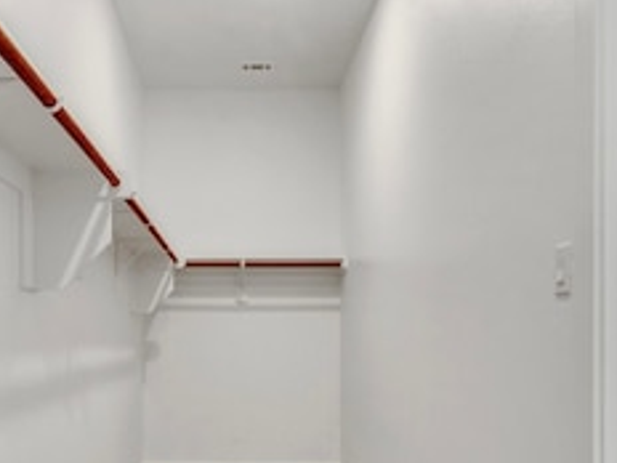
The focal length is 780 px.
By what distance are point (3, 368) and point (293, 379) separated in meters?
3.19

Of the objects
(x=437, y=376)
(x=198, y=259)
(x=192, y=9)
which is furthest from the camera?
(x=198, y=259)

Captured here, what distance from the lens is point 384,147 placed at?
12.3ft

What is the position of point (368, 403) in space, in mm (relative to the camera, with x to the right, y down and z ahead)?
(302, 898, 3994)

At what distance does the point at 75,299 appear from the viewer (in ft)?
9.39

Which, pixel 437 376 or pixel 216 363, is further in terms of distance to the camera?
pixel 216 363

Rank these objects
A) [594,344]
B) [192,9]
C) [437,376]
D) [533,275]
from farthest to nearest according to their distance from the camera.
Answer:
[192,9], [437,376], [533,275], [594,344]

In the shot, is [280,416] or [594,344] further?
[280,416]

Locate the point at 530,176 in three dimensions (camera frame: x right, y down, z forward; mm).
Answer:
(508, -115, 1885)

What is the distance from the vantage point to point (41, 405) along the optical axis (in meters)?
2.33

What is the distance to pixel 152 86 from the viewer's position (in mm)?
5156

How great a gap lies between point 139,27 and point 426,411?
2589 millimetres

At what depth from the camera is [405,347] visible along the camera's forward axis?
317cm

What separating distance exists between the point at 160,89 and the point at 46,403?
3136 millimetres

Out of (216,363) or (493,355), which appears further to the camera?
(216,363)

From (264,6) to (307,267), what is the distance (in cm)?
165

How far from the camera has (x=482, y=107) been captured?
7.44 ft

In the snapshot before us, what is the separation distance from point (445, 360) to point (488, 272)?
1.62 feet

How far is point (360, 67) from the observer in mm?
4463

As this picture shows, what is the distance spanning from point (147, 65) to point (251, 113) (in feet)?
2.52

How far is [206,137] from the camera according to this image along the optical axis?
5.16m

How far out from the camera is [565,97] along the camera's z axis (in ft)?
5.59

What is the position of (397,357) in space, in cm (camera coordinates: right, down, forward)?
(37, 55, 332)
